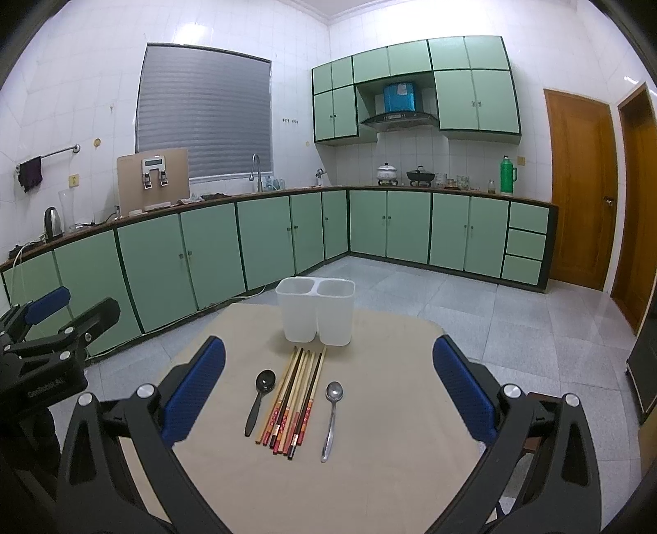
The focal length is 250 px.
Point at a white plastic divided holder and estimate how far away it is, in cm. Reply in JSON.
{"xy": [313, 304], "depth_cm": 47.0}
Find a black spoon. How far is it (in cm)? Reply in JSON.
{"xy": [265, 380], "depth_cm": 39.2}
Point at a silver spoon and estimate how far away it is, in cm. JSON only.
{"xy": [334, 390], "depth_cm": 38.3}
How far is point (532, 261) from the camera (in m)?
1.61
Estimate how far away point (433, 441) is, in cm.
26.7
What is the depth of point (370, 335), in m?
0.53
